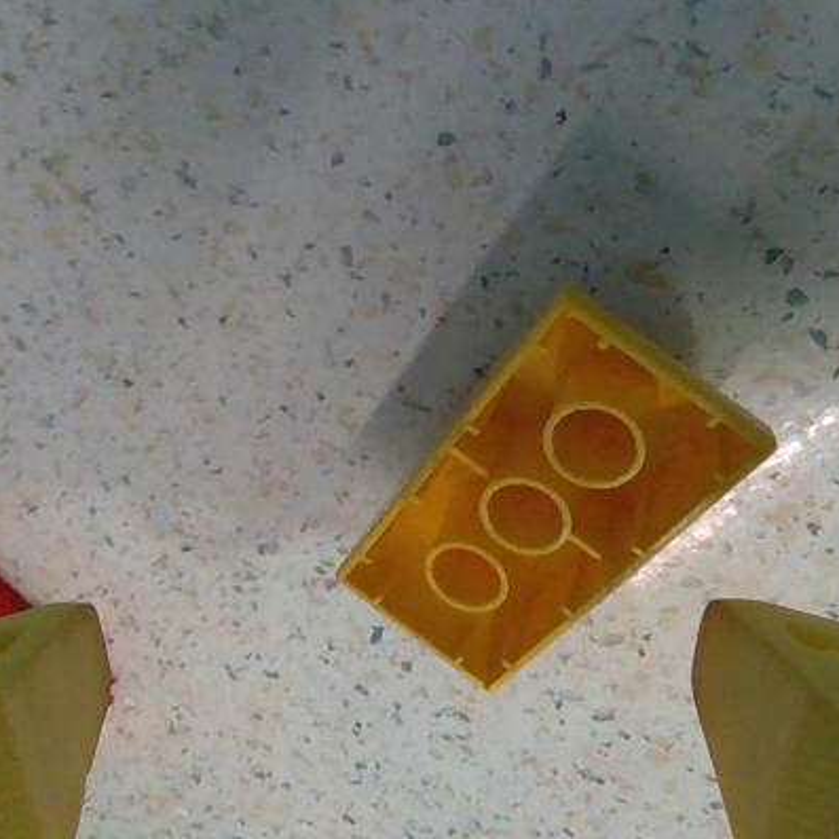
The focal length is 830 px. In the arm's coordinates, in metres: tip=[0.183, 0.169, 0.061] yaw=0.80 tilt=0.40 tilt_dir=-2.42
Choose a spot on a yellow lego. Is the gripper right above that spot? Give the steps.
Yellow lego: pixel (554, 485)
Going straight down, the gripper lands at: (483, 495)
Gap right in the image ~ 0.011 m
Gap up in the image ~ 0.005 m
Image right, in the arm's axes = (cos(yaw), sin(yaw)) = (cos(0.80), sin(0.80)) = (0.697, 0.717)
Image up, in the arm's axes = (-sin(yaw), cos(yaw)) = (-0.717, 0.697)
Move = gap right * image right + gap up * image up = 0.011 * (0.697, 0.717) + 0.005 * (-0.717, 0.697) = (0.004, 0.011) m
Goal = tip + move = (0.183, 0.169) + (0.004, 0.011) = (0.187, 0.180) m
Length of the move = sqrt(0.004**2 + 0.011**2) = 0.012 m
Lined up (within 0.02 m)? 0.012 < 0.02, so yes
